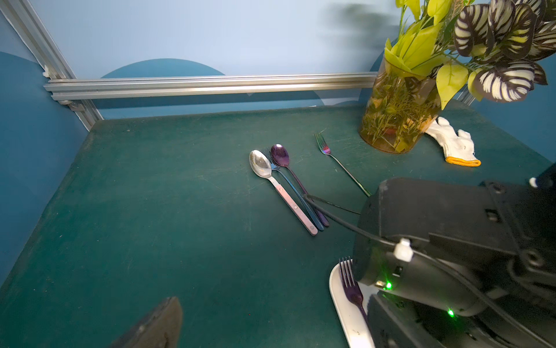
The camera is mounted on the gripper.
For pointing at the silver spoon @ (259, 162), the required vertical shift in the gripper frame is down.
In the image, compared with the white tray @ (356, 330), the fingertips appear higher.
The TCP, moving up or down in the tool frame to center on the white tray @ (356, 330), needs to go 17.8 cm down.
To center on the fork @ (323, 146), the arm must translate right.
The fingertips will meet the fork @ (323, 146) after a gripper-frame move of 11.6 cm right, 4.5 cm down and 39.0 cm forward.
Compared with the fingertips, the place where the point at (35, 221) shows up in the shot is higher.
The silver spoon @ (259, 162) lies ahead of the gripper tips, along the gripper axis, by 30.7 cm.
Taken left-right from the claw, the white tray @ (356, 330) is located 10.5 cm right.
